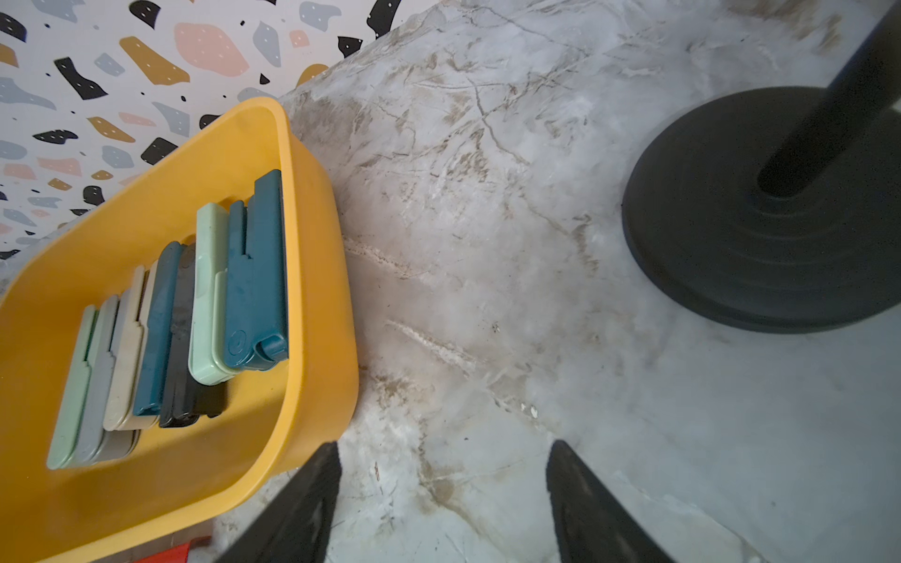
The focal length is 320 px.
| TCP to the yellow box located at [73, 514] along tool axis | 3.5 in |
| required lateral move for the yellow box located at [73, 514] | left |
